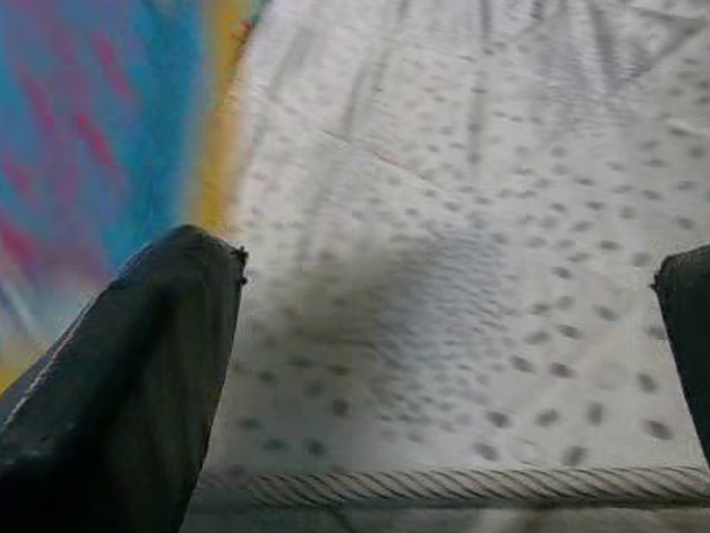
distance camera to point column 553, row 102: 334 mm
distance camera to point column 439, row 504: 205 mm
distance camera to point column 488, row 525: 198 mm
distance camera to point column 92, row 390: 63 mm
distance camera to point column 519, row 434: 210 mm
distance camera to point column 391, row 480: 214 mm
